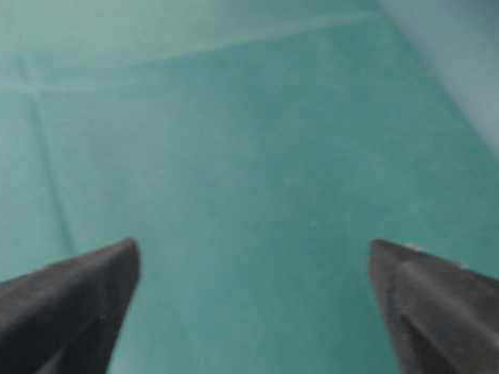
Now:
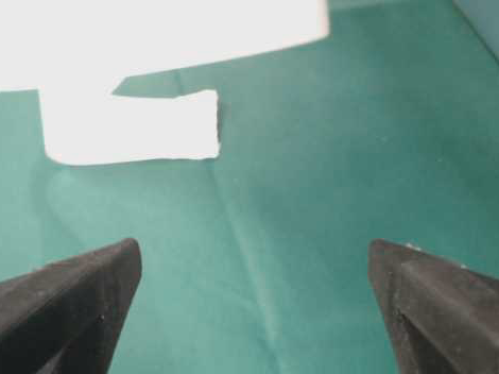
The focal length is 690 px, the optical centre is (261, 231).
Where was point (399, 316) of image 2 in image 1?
on the gripper
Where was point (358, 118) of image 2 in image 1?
[282, 197]
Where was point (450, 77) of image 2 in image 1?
[398, 127]
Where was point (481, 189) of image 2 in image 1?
hidden
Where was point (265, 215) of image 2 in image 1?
[158, 360]
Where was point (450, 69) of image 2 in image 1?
[398, 116]
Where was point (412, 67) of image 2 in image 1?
[350, 116]
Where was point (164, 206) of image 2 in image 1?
hidden
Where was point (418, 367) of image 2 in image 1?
on the gripper
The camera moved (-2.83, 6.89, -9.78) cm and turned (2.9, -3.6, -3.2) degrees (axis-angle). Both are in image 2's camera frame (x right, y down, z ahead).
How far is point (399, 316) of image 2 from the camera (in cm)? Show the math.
Same point in image 1: it moves with the camera, so can't triangulate
Depth ≈ 13.4 cm
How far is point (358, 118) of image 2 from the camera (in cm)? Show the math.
Same point in image 1: (282, 197)
Lens distortion: small
Without the rotation = (282, 197) rotated by (-2.9, 3.6, 3.2) degrees = (326, 234)
Parallax in y = 234 − 118 = 116 px
Pixels from centre = 234 − 231 = 3 px
Depth = (focal length × move down − pixels from centre × move ahead) ÷ parallax = (690 × 6.89 − 3 × (-9.78)) ÷ 116 = (4754.1 − (-29.34)) ÷ 116 = 4783.44 ÷ 116 = 41.2 cm
